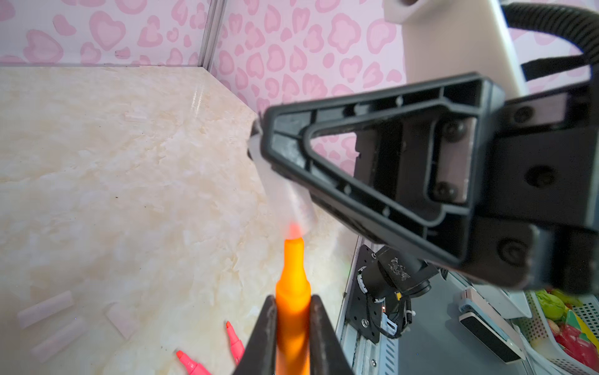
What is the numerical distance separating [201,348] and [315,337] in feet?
0.855

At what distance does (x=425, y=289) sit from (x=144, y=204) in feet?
1.516

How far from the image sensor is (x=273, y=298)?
0.296 ft

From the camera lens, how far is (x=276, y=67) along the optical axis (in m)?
0.665

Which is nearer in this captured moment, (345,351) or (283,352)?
(283,352)

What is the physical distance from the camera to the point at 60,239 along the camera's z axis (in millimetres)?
253

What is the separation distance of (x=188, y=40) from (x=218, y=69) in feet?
0.388

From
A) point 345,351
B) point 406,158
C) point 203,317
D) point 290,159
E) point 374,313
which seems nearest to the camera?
point 290,159

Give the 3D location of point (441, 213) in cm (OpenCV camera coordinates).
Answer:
(5.3, 0.9, 7.4)

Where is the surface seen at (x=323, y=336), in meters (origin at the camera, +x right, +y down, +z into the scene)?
(0.010, 0.046, 0.068)

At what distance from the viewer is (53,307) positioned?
21.7cm

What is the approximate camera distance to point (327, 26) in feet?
1.852

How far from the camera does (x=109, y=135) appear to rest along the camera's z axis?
0.375 meters

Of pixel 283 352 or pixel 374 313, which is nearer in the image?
pixel 283 352

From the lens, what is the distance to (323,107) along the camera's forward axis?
0.069 m

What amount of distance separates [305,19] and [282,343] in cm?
69.7

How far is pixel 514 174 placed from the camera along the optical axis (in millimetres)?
70

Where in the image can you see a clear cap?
[288,194]

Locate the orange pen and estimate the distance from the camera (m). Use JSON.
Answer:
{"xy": [293, 269], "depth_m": 0.081}
